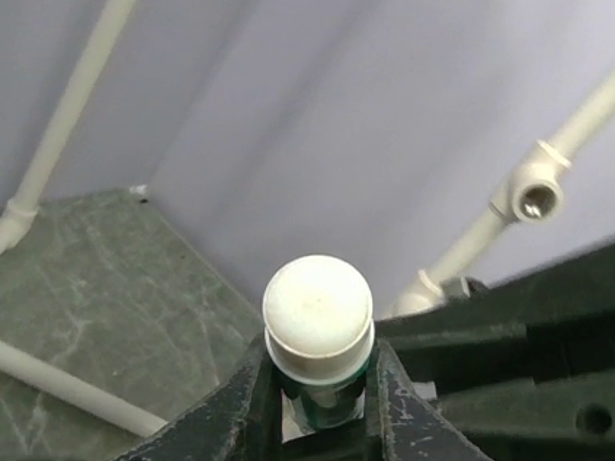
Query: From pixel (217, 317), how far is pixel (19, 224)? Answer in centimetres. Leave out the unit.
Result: 27.7
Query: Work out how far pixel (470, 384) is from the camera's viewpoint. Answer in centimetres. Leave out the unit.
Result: 18.0
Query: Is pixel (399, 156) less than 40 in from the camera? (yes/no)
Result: yes
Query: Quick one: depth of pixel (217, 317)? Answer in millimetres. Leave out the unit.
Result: 891
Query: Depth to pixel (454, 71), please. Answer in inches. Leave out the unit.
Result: 31.6
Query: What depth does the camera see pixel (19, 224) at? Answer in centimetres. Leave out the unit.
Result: 77.4
